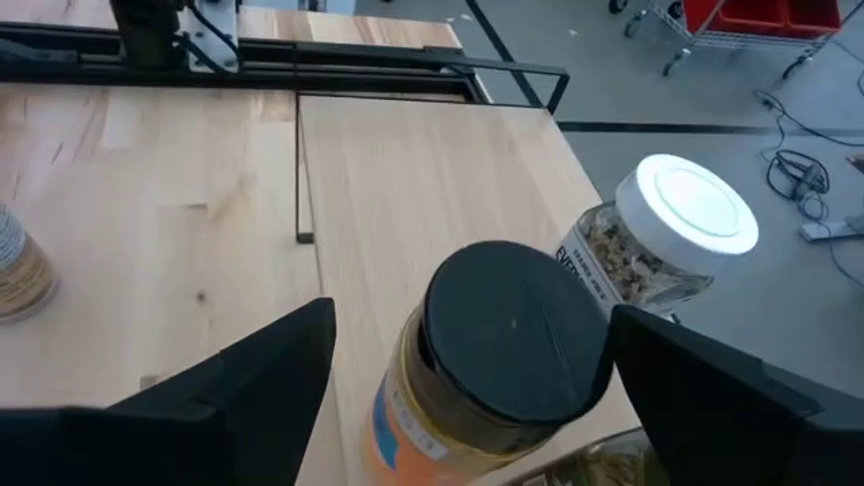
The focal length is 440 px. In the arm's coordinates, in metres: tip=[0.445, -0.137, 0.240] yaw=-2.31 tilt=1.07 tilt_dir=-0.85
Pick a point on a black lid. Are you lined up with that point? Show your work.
Black lid: pixel (502, 354)
Spot straight below the gripper: (476, 321)
Error right in the picture ~ 0.001 m
Error up in the picture ~ -0.016 m
Picture right, in the arm's axes = (cos(yaw), sin(yaw)) = (cos(-2.31), sin(-2.31)) = (-0.674, -0.739)
Picture up, in the arm's axes = (-sin(yaw), cos(yaw)) = (0.739, -0.674)
Move = error right * picture right + error up * picture up = 0.001 * (-0.674, -0.739) + (-0.016) * (0.739, -0.674) = (-0.012, 0.010) m
New position = tip + move = (0.445, -0.137) + (-0.012, 0.010) = (0.433, -0.127) m
Distance to move = sqrt((-0.012)**2 + 0.010**2) = 0.016 m
Lined up (within 0.02 m)? 0.016 < 0.02, so yes
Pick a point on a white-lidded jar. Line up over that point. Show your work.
White-lidded jar: pixel (668, 230)
Spot straight below the gripper: (476, 321)
Error right in the picture ~ 0.063 m
Error up in the picture ~ 0.035 m
Picture right, in the arm's axes = (cos(yaw), sin(yaw)) = (cos(-2.31), sin(-2.31)) = (-0.674, -0.739)
Picture up, in the arm's axes = (-sin(yaw), cos(yaw)) = (0.739, -0.674)
Move = error right * picture right + error up * picture up = 0.063 * (-0.674, -0.739) + 0.035 * (0.739, -0.674) = (-0.017, -0.070) m
New position = tip + move = (0.445, -0.137) + (-0.017, -0.070) = (0.428, -0.207) m
Distance to move = sqrt((-0.017)**2 + (-0.070)**2) = 0.072 m
Already lined up (within 0.02 m)? 0.072 >= 0.02, so no
